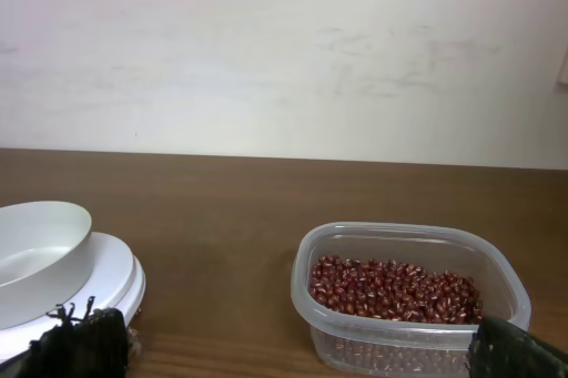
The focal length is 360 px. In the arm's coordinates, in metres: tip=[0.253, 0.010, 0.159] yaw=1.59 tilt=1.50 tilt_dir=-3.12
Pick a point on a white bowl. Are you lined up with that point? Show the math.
White bowl: pixel (22, 256)
Spot straight below the gripper: below the image
Error right in the image ≈ -0.255 m
Error up in the image ≈ 0.189 m
Image right, in the arm's axes = (cos(yaw), sin(yaw)) = (cos(1.59), sin(1.59)) = (-0.019, 1.000)
Image up, in the arm's axes = (-sin(yaw), cos(yaw)) = (-1.000, -0.019)
Move = error right × image right + error up × image up = -0.255 × (-0.019, 1.000) + 0.189 × (-1.000, -0.019) = (-0.184, -0.259) m
Target = tip + move = (0.253, 0.010) + (-0.184, -0.259) = (0.069, -0.249) m
Length of the move = √((-0.184)² + (-0.259)²) = 0.318 m
Lined up (within 0.02 m)? 0.318 ≥ 0.02, so no
